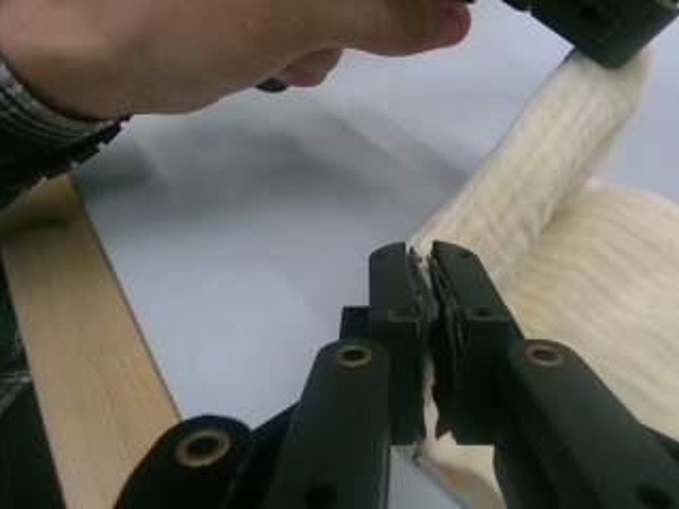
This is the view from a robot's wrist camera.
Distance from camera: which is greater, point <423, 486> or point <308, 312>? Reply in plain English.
The farther one is point <308, 312>.
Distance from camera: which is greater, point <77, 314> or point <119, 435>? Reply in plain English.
The farther one is point <77, 314>.
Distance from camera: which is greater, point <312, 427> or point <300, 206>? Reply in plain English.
The farther one is point <300, 206>.
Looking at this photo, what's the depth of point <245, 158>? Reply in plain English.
Its depth is about 25.1 centimeters.
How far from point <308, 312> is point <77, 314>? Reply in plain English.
The distance is about 10.2 centimeters.
